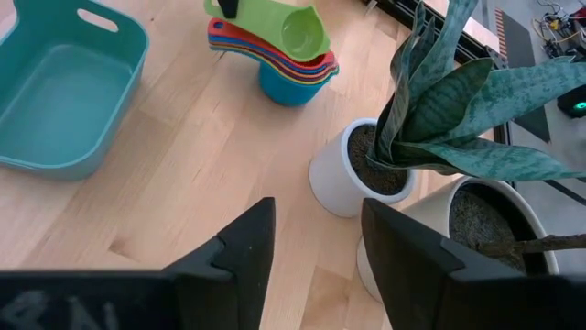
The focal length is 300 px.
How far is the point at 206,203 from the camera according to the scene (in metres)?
0.294

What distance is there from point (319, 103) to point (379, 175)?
149mm

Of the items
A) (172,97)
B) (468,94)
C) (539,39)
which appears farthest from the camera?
(539,39)

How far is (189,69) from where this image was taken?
0.344 m

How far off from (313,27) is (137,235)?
10.54 inches

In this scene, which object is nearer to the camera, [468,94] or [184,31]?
[468,94]

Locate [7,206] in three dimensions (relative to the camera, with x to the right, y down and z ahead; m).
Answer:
(-0.222, 0.033, 0.229)

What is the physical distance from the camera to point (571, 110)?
11.328 ft

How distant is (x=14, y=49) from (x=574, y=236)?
456mm

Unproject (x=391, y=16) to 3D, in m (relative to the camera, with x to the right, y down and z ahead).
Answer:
(0.195, -0.289, 0.567)

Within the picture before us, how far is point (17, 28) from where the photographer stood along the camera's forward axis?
241 mm

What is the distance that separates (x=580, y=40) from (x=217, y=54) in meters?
6.540

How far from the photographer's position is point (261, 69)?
348 millimetres

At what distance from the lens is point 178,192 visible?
0.286 m

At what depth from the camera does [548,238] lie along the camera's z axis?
216 millimetres

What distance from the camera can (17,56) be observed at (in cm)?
24.7

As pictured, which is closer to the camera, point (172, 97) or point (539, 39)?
point (172, 97)
